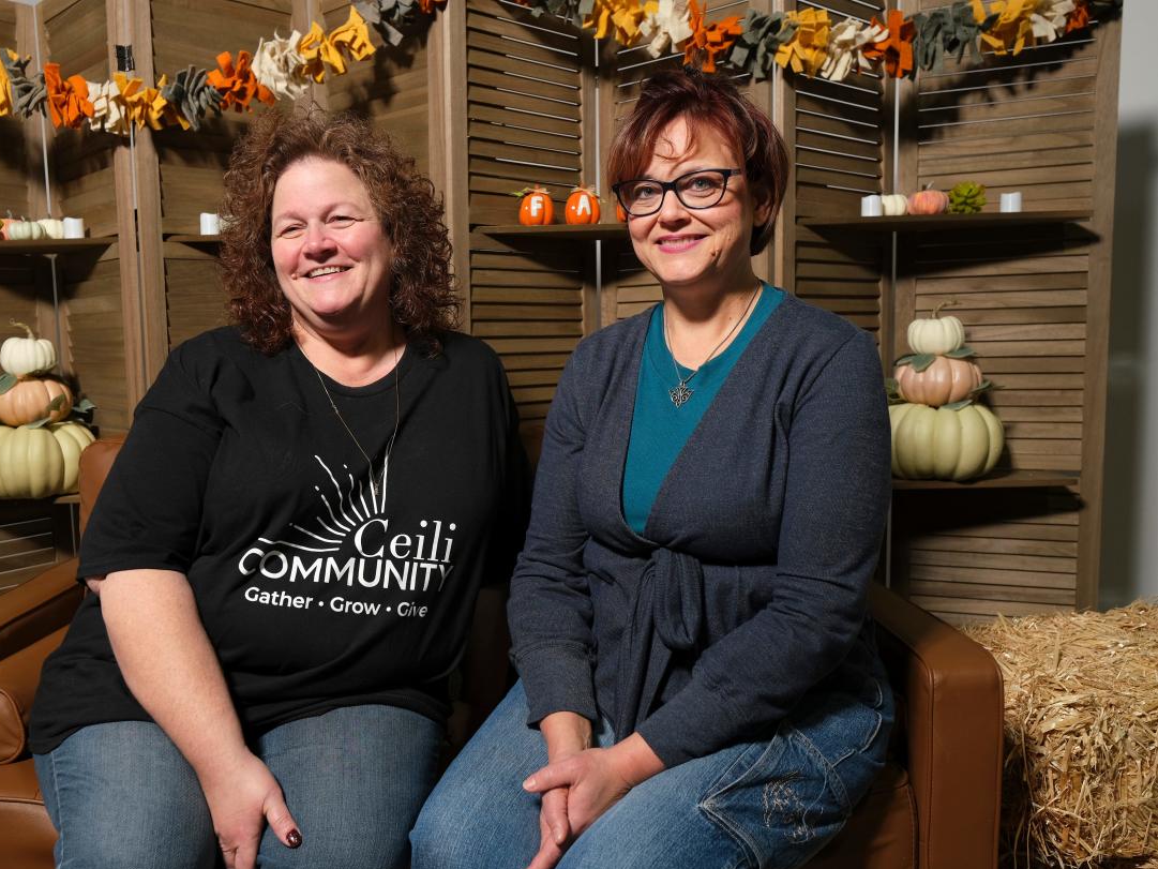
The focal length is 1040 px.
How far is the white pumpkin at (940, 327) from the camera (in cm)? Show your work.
Edge pixels: (906, 334), (966, 334)
True span ~ 14.9 cm
Apparent span = 966 - 906 = 60 px
Depth = focal length * true span / apparent span = 1040 * 14.9 / 60 = 258.3 cm
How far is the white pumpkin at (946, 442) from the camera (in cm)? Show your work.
Edge pixels: (891, 441), (1005, 441)
True span ~ 28.0 cm
Apparent span = 1005 - 891 = 114 px
Depth = focal length * true span / apparent span = 1040 * 28.0 / 114 = 255.4 cm
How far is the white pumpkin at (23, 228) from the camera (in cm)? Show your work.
Edge pixels: (0, 230), (44, 230)
True span ~ 12.3 cm
Apparent span = 44 - 0 = 44 px
Depth = focal length * true span / apparent span = 1040 * 12.3 / 44 = 290.7 cm
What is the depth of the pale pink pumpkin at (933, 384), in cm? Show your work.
Edge pixels: (897, 391), (981, 371)
True span ~ 21.5 cm
Apparent span = sqrt((981 - 897)**2 + (391 - 371)**2) = 86 px
Depth = focal length * true span / apparent span = 1040 * 21.5 / 86 = 260.0 cm
